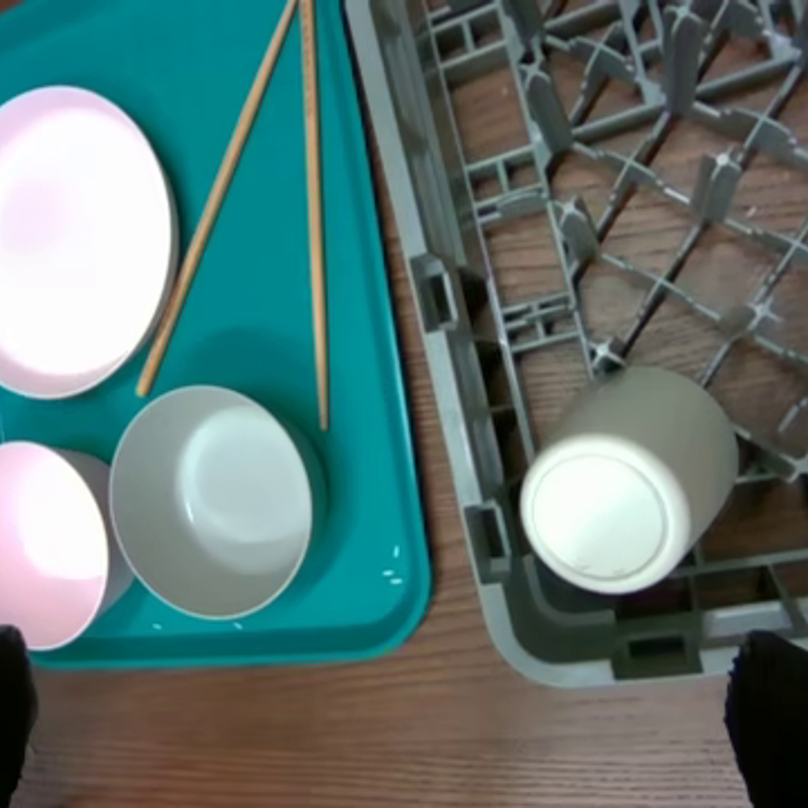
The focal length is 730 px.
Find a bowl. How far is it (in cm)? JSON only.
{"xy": [216, 479], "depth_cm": 41.7}
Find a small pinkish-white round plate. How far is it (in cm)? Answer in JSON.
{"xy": [57, 227], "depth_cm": 45.4}
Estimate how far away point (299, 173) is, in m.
0.396
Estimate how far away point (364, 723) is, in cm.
39.8
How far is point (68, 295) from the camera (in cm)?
45.3
